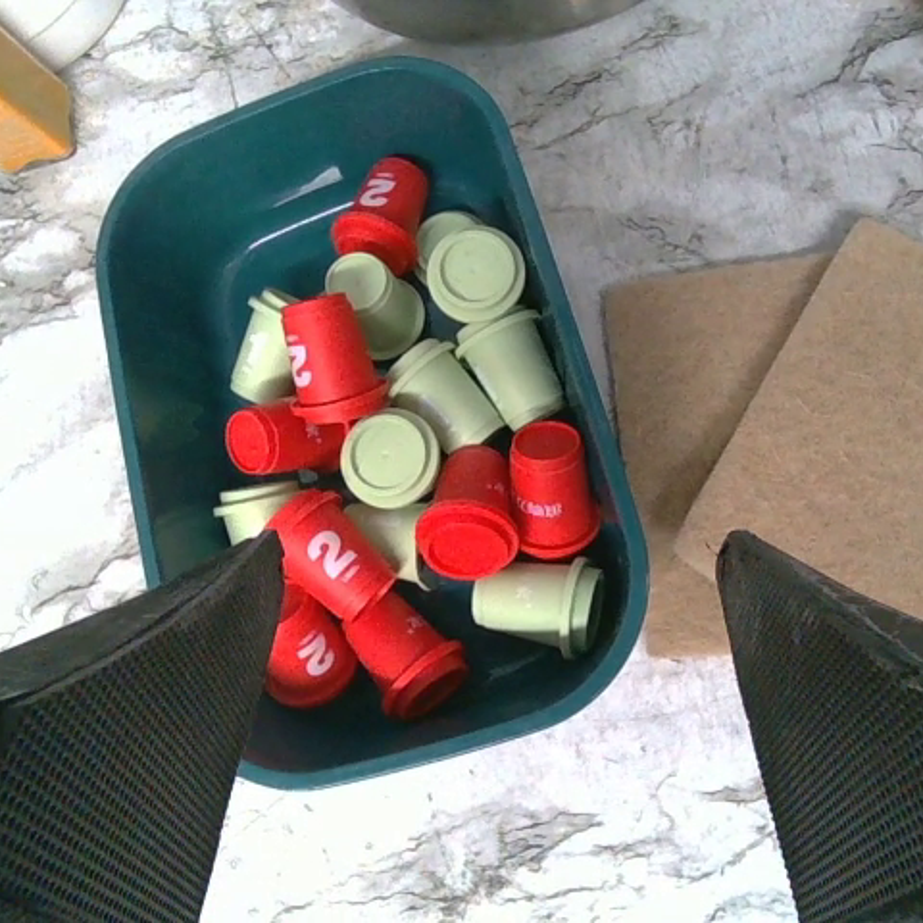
### In a horizontally flipped print of this photo, which half, left or right, should you tell a friend to check for the part of the dark teal storage basket located at x=227, y=212?
right

### If a hand at the photo's centre retreats from the dark teal storage basket located at x=227, y=212, does it go right or left?
right

